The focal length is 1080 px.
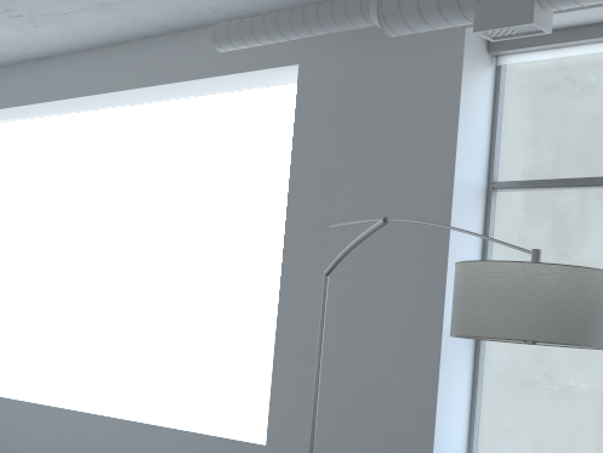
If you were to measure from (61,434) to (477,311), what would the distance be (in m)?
5.36

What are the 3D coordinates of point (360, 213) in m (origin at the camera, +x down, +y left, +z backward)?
(-0.07, -0.33, -6.05)

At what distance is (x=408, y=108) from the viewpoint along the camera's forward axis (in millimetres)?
5934

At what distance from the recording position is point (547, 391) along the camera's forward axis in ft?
51.2

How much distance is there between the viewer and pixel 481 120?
5.87m

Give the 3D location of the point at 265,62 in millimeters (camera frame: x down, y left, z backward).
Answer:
(-1014, 228, -6713)

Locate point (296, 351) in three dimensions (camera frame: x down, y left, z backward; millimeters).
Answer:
(725, 29, -6220)

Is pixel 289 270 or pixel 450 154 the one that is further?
pixel 289 270

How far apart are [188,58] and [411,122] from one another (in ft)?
6.38

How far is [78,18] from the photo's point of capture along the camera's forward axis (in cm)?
717

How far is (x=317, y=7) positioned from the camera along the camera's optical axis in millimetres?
5565

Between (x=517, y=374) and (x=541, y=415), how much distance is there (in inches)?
33.5

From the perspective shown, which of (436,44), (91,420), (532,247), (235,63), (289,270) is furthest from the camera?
(532,247)

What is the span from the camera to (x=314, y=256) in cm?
623

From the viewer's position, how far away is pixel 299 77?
6505 millimetres

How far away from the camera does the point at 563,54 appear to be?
18.7 ft

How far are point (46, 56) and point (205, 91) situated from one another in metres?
1.58

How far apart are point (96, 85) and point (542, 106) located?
11124mm

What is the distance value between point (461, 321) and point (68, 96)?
226 inches

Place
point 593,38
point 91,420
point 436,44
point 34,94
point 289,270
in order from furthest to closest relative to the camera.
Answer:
point 34,94 > point 91,420 > point 289,270 > point 436,44 > point 593,38

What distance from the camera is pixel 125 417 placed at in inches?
288

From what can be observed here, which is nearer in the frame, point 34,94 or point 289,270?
point 289,270

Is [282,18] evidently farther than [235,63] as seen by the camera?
No
